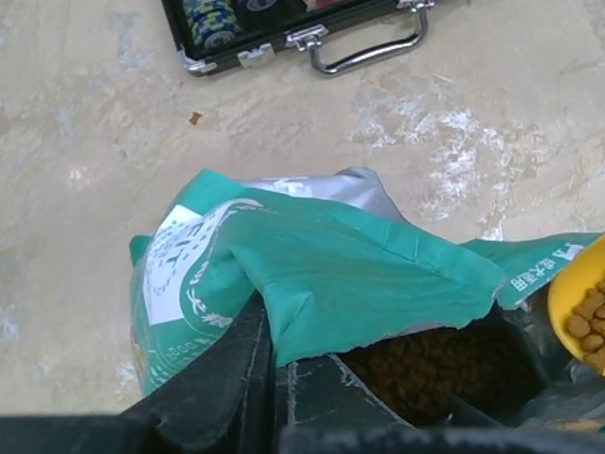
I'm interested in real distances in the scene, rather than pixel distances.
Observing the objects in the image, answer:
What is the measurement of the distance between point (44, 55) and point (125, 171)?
0.132 metres

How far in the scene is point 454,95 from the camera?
48.5 centimetres

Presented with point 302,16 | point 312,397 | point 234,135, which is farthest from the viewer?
point 234,135

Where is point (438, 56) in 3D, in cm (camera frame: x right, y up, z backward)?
(11.5, 14.5, -48.9)

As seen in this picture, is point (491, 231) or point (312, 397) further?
point (491, 231)

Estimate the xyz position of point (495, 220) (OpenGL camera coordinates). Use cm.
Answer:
(15.7, 0.5, -47.4)

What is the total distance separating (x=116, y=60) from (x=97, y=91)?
0.032m

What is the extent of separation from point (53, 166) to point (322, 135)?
0.234m

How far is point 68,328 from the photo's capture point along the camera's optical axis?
0.491 m

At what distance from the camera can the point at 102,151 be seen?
50.2 centimetres

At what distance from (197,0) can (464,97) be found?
9.14 inches

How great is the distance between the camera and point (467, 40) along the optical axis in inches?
19.22

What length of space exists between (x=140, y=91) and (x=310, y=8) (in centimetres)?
16.2

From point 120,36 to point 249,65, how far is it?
12.6cm

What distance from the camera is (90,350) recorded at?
0.488m

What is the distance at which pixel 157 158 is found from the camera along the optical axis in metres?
0.498

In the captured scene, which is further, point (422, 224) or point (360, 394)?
point (422, 224)

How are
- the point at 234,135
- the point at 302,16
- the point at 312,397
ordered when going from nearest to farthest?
1. the point at 312,397
2. the point at 302,16
3. the point at 234,135

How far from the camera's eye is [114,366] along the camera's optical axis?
1.592 ft

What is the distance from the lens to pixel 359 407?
80 mm

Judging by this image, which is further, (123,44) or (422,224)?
(123,44)

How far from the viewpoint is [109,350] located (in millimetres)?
487

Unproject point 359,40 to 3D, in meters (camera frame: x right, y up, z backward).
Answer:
(0.049, 0.160, -0.493)
